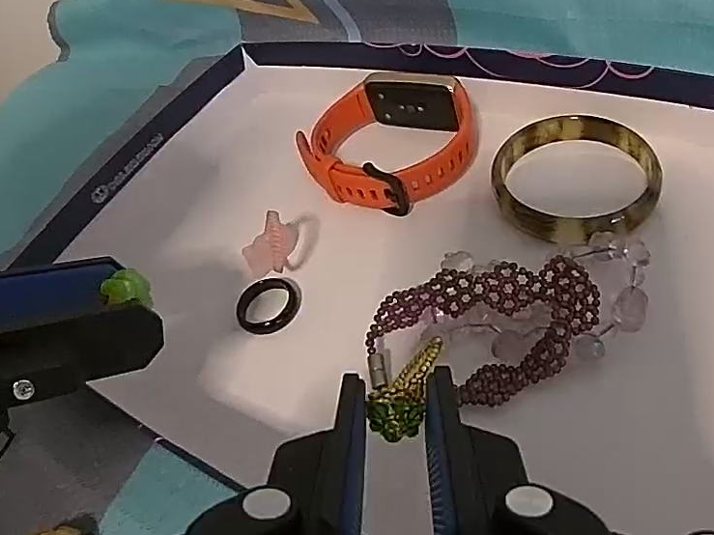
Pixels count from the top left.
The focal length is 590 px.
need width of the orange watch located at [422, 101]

In reality, the orange watch located at [422, 101] is 6.7cm wide.

